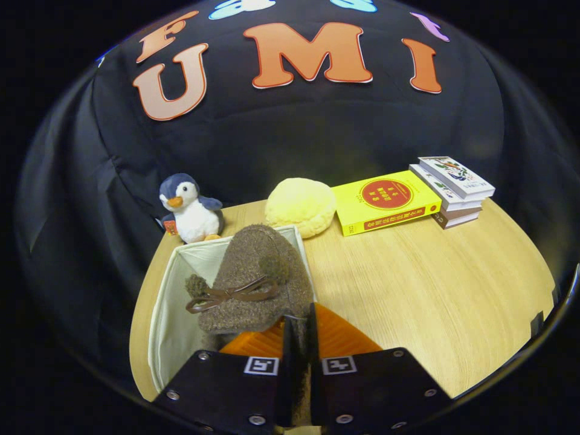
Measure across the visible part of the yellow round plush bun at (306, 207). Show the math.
Physical span ≈ 14.9 cm
Edge pixels: (270, 194), (332, 217)
Span in pixels = √((332 - 270)² + (217 - 194)²) = 66 px
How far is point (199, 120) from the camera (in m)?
0.48
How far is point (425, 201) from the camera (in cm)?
41.8
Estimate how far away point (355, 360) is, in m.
0.06
